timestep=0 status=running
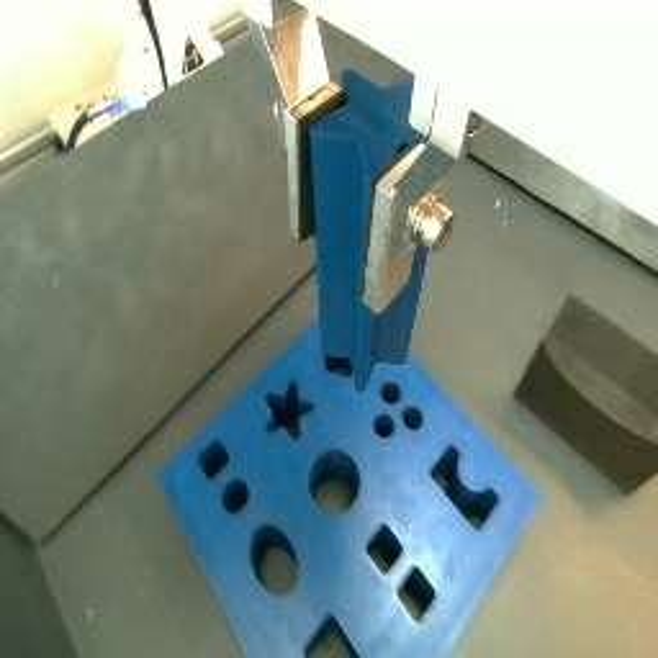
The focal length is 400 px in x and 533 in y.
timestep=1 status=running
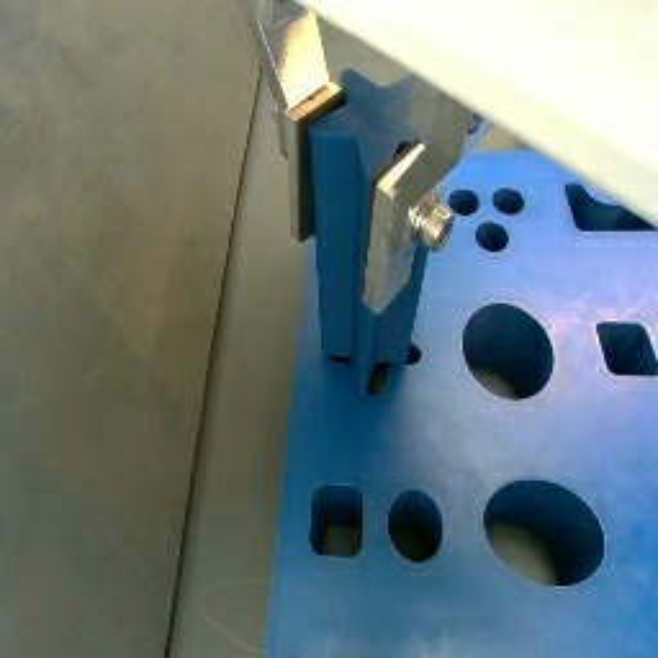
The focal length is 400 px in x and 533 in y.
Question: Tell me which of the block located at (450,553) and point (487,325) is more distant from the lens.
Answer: Point (487,325).

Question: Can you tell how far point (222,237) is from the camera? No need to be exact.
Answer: 314 mm.

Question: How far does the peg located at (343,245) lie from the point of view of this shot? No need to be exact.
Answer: 157 mm.

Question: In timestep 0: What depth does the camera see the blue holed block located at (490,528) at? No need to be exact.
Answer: 317 mm.

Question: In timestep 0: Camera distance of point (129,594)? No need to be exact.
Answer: 349 mm.

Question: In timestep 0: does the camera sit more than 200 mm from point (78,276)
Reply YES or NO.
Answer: YES.

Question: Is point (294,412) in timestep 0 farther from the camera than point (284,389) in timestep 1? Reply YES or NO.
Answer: YES.

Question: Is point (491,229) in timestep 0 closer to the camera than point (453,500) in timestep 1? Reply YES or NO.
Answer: NO.

